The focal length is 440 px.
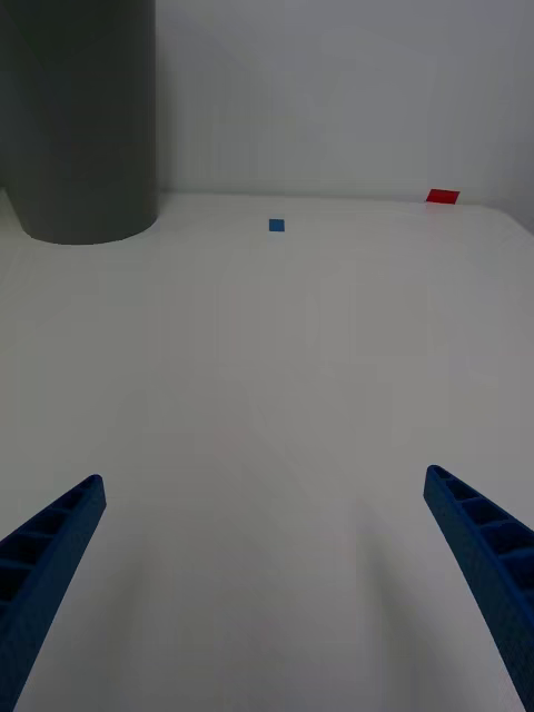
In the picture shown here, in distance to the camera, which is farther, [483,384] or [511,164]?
[511,164]

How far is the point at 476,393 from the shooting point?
0.303m

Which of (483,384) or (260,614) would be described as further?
(483,384)

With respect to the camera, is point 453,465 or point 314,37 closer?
point 453,465

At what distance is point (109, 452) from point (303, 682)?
0.512ft

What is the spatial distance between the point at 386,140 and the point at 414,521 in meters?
0.503

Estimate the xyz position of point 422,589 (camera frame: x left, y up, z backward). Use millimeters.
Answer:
(-73, -105, -198)

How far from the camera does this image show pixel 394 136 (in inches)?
21.86

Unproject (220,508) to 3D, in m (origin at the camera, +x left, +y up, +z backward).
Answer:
(0.022, -0.079, -0.229)

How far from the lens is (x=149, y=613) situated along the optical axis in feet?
0.619

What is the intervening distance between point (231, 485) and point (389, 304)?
0.779ft

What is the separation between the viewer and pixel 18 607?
0.094 meters

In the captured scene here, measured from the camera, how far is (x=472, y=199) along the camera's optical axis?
604mm

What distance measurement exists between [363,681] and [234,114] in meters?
0.587

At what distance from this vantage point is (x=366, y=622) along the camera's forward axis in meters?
0.187

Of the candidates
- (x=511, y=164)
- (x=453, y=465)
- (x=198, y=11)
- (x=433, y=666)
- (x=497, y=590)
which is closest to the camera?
(x=497, y=590)

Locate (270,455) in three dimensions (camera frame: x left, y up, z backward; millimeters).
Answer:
(-5, -57, -258)

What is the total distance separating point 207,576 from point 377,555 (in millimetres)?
82

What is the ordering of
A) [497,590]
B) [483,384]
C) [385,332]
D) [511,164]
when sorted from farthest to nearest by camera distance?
[511,164] > [385,332] > [483,384] > [497,590]

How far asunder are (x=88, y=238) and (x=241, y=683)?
0.443 meters

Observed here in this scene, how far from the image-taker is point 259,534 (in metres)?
0.218

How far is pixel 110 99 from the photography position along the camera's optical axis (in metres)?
0.398

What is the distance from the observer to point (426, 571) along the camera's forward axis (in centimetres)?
20.5
